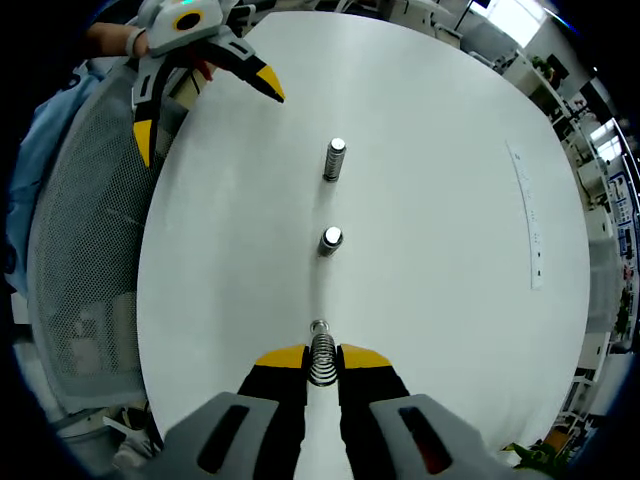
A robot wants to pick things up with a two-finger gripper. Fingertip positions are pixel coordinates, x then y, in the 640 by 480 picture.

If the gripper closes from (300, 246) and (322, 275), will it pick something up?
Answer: No

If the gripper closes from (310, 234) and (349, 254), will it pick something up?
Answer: Yes

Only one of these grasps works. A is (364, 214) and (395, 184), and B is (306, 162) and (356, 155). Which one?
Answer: B

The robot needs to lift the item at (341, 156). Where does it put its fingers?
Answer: [[314, 159], [353, 167]]

